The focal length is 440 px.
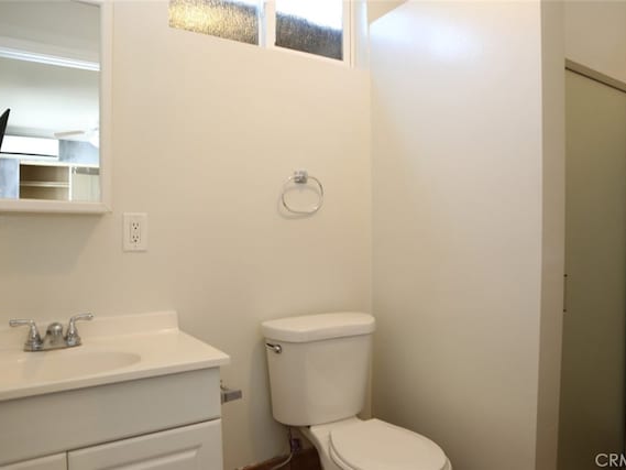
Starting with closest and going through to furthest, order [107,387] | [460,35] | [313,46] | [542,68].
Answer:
[107,387] → [542,68] → [460,35] → [313,46]

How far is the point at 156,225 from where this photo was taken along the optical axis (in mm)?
1573

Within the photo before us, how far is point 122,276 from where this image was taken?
152cm

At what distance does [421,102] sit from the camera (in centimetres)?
176

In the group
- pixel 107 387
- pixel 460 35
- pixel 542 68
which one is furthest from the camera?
pixel 460 35

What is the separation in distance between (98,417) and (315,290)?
1.02m

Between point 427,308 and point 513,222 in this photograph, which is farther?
point 427,308

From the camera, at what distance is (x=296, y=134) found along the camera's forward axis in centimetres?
187

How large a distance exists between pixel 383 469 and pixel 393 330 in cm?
70

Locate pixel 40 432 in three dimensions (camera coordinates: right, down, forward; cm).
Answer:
(-61, 44, 101)

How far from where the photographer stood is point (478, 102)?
1534 mm

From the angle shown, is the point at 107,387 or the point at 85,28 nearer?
the point at 107,387

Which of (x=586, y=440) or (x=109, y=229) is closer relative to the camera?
(x=109, y=229)

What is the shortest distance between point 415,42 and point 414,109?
0.27 meters

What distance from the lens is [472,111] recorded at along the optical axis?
1555 millimetres

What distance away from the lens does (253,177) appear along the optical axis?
69.8 inches

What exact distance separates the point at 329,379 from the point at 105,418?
0.83 meters

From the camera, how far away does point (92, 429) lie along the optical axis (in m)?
1.06

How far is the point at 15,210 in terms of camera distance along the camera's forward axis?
1.27 m

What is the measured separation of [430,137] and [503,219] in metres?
0.46

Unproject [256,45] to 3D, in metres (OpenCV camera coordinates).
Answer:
(-0.23, -0.79, 1.84)

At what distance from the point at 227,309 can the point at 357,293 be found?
2.04 feet

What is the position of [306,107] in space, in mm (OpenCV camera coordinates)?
(-28, -548, 1897)
